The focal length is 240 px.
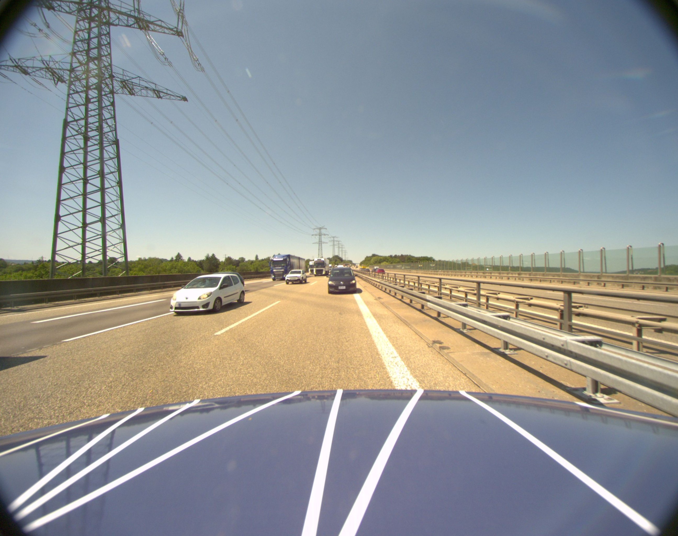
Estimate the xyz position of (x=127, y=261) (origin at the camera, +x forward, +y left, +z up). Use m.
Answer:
(43.29, 38.65, 1.62)

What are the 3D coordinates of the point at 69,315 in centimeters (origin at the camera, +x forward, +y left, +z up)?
(1042, 1184, -195)

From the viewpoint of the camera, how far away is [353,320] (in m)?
7.64

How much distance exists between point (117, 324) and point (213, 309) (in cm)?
301

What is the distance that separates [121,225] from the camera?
42746 millimetres

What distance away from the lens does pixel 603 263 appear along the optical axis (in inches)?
860

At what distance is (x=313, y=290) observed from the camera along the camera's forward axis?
18.3 metres

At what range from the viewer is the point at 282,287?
72.3ft

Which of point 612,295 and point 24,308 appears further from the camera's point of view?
point 612,295

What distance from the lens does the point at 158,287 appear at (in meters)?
21.5

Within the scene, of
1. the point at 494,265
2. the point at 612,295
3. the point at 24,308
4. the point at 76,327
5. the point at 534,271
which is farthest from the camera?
the point at 494,265

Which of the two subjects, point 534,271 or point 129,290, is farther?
point 534,271

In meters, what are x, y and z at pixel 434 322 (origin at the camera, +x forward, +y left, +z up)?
(6.71, -2.66, -1.45)

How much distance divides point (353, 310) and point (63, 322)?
10.7 meters

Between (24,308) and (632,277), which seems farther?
(632,277)

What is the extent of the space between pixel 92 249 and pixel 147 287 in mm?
30034

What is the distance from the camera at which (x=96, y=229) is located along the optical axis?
41.9 meters

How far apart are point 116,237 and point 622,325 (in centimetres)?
5979

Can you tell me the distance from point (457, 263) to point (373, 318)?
48270 millimetres

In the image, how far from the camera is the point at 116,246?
4029 centimetres

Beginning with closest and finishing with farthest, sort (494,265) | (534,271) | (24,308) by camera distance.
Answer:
(24,308), (534,271), (494,265)

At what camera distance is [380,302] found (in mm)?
10685

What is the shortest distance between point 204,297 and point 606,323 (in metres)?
11.0
